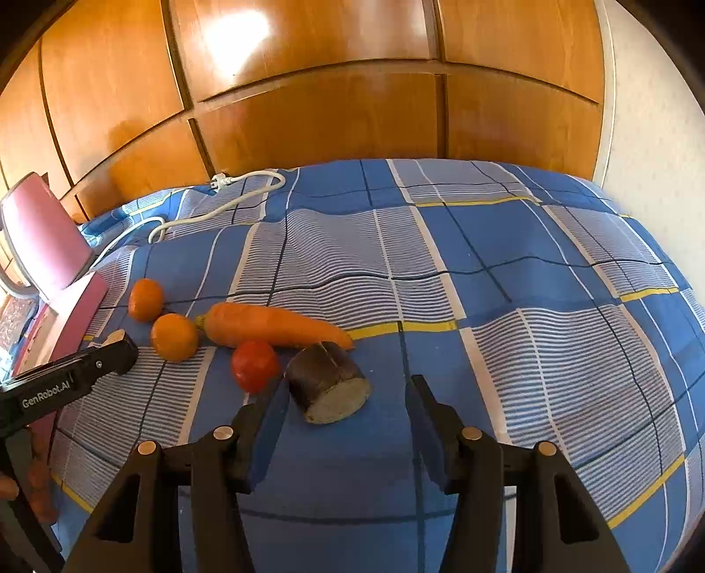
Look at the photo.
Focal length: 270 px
Is the camera closer to the blue checked cloth at pixel (507, 287) than to point (350, 361)?
Answer: nope
What depth does the camera see the dark-skinned root chunk at pixel (328, 384) at? [inches] A rough figure will do. Answer in a sentence.
Answer: Seen from the camera, the dark-skinned root chunk at pixel (328, 384) lies at a depth of 4 inches.
Would you say the carrot at pixel (273, 326) is behind point (364, 120), depth-wise, from the camera's view?
Answer: nope
Say the depth of point (533, 169). [inches] A rough figure will do. Tell me briefly.
Answer: Measured from the camera, point (533, 169) is 13 inches away.
Which is more close to camera, point (402, 279) or point (514, 393)? Answer in a sentence.
Answer: Measured from the camera, the closer of point (402, 279) and point (514, 393) is point (514, 393).
At what distance from the camera does point (141, 347) appear? [inches] A rough figure will do. Tell me briefly.
Answer: In camera coordinates, point (141, 347) has a depth of 7 inches.
So how far away from us is point (283, 279) in this picture? [inches] A rough figure will do. Tell me briefly.
Answer: Point (283, 279) lies at roughly 8 inches from the camera.
